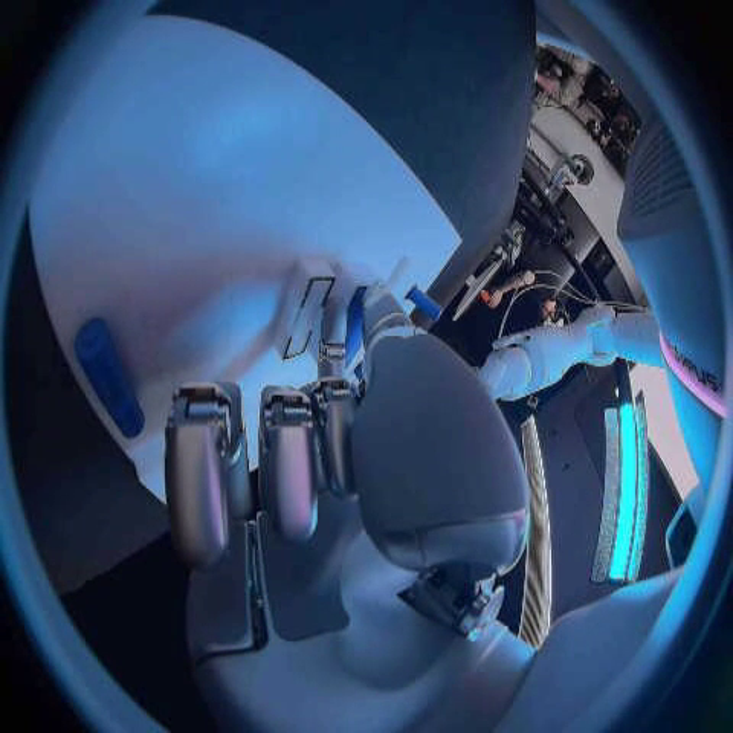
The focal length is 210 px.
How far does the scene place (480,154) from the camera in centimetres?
13.9

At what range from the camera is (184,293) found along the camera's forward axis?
0.065m

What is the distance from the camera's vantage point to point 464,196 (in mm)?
183

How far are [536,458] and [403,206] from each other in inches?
120.91

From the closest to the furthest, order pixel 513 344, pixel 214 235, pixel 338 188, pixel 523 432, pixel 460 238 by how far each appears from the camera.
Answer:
pixel 214 235
pixel 338 188
pixel 460 238
pixel 513 344
pixel 523 432

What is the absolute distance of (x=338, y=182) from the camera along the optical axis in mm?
83

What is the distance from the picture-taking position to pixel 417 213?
5.76 inches

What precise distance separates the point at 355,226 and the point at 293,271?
4.3 centimetres

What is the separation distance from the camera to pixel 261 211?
0.069 m

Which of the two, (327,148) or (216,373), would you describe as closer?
(327,148)

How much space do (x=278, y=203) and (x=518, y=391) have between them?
48.8cm

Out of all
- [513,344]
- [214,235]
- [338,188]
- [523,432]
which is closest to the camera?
[214,235]

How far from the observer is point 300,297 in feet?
0.357

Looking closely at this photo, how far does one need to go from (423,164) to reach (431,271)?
170 mm

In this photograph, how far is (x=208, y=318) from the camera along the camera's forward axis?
3.23 inches

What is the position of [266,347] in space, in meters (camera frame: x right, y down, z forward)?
(-0.064, -0.011, 0.131)

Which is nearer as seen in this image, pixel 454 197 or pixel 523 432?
pixel 454 197

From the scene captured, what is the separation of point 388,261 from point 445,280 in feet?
0.890

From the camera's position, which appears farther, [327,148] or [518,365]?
[518,365]

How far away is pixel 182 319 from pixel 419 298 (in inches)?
8.74

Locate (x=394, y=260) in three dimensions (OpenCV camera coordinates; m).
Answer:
(0.031, -0.078, 0.176)

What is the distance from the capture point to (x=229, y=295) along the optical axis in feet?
0.275

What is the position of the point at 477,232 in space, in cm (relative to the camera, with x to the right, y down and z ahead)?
(21.8, -20.2, 31.9)
